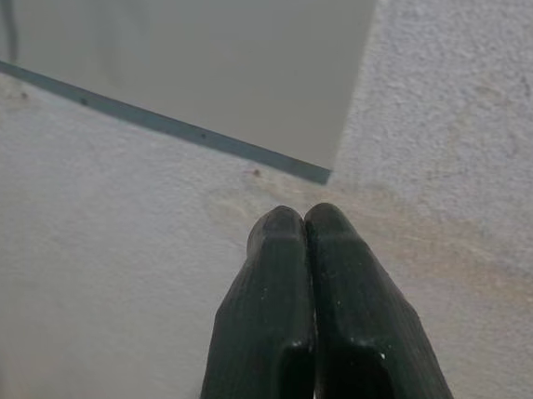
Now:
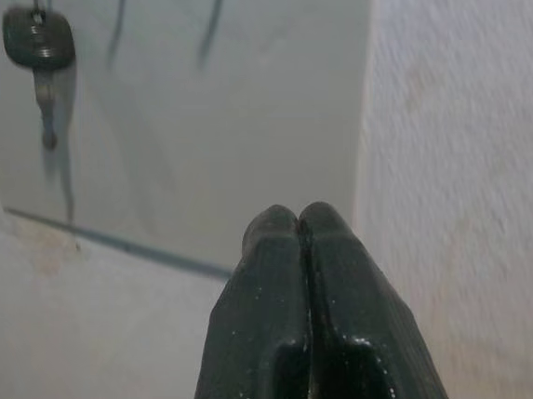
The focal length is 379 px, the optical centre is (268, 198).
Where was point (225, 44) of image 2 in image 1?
out of view
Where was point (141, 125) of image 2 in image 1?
out of view
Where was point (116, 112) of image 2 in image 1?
out of view
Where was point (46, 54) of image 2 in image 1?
out of view
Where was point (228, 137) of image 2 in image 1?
out of view
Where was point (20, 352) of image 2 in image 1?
out of view
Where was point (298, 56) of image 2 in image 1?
out of view
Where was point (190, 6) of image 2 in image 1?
out of view
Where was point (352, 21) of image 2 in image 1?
out of view
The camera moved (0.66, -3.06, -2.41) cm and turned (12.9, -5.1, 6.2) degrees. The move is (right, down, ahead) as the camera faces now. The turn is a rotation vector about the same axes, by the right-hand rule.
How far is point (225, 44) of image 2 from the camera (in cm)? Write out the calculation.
Same point in image 1: out of view, so can't triangulate
Estimated depth ≈ 19.2 cm
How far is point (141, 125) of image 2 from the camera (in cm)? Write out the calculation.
Same point in image 1: out of view, so can't triangulate
Estimated depth ≈ 23.2 cm
